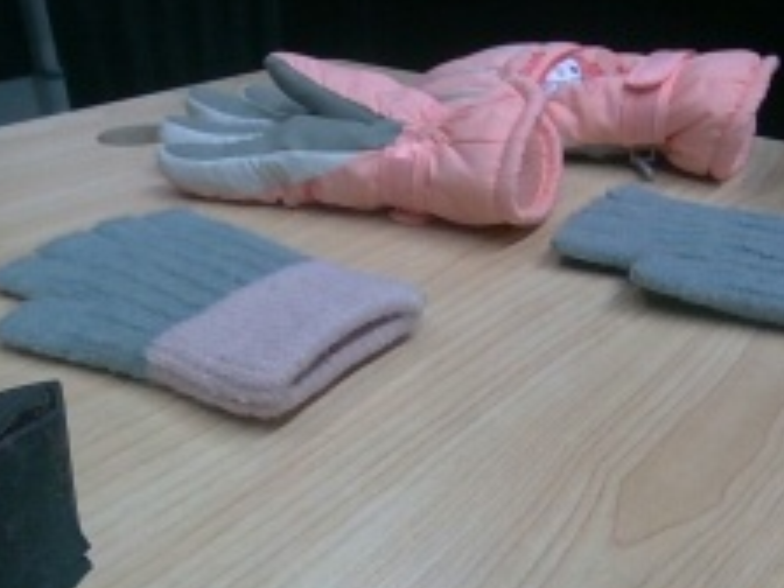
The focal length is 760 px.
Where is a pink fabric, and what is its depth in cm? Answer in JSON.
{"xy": [673, 99], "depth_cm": 38.1}
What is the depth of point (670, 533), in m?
0.183
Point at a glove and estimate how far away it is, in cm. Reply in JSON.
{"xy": [379, 152], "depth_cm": 33.4}
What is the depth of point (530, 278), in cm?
29.9
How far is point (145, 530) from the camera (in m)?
0.185
